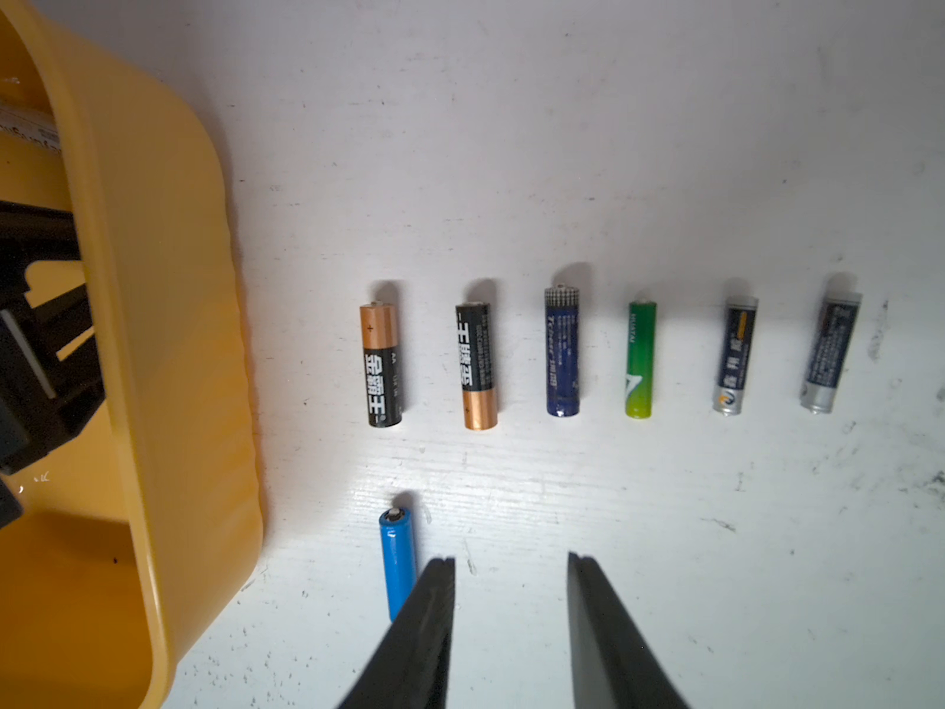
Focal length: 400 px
Operator: If the gripper were to line up with the blue battery near column 562, row 296, would it shift left or right?
A: left
B: right
Robot: B: right
Operator: If the gripper were to line up with the slim multi-coloured battery near column 842, row 303, would it shift left or right?
A: right
B: left
Robot: A: right
Operator: If the gripper were to line up with the black-and-gold battery near column 472, row 314, would it shift left or right?
A: right
B: left
Robot: B: left
Operator: Where along the depth axis is the slim multi-coloured battery near column 842, row 303, counting from the camera?
A: 3.8 inches
B: 5.6 inches
C: 2.6 inches
D: 8.1 inches
Robot: B: 5.6 inches
